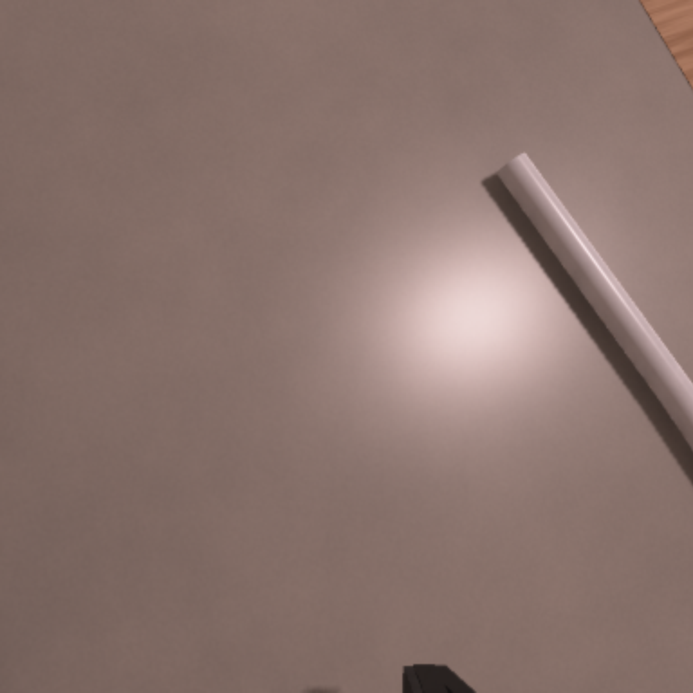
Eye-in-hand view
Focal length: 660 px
Laterally, point [184, 645] lies away from the gripper tips by 3 mm left.
Measured along the approach axis, the fingertips are short of point [437, 385] by 36 mm.
From the current fingertip position, point [304, 396] is reached by moving 18 mm right, 39 mm up and 30 mm forward.
